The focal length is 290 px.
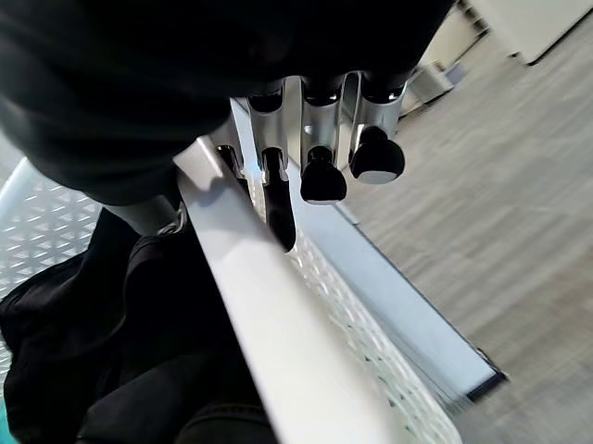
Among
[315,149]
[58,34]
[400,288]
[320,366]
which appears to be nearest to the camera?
[58,34]

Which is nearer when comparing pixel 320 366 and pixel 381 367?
pixel 320 366

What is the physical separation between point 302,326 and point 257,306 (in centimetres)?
1.2

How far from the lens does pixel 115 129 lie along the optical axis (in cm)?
6.1

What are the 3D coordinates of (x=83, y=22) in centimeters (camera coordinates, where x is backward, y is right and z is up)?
(-4.4, -3.0, 3.3)

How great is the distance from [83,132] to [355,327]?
17.0 centimetres

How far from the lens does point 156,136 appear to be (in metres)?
0.07

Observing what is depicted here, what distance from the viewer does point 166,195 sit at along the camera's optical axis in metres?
0.10

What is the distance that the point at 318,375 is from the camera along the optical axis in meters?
0.06

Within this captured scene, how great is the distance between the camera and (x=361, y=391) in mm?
62

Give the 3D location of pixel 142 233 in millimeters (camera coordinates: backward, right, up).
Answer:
(-112, -54, 1)

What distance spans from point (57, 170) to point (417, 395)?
7.29 inches

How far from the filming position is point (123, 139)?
64 millimetres

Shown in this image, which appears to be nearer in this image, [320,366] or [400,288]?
[320,366]

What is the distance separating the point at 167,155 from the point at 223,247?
28mm

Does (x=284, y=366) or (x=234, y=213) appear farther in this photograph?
(x=234, y=213)

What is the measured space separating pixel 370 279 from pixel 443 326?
9.41 inches

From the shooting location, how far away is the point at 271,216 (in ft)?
0.38

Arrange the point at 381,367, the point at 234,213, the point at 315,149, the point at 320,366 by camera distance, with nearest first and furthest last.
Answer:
the point at 320,366 → the point at 234,213 → the point at 315,149 → the point at 381,367

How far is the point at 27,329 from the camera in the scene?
19.6 centimetres

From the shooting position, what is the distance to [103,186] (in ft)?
0.26

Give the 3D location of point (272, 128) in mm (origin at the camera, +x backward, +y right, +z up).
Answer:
(-114, -4, 42)

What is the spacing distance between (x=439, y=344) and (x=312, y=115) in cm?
84.5
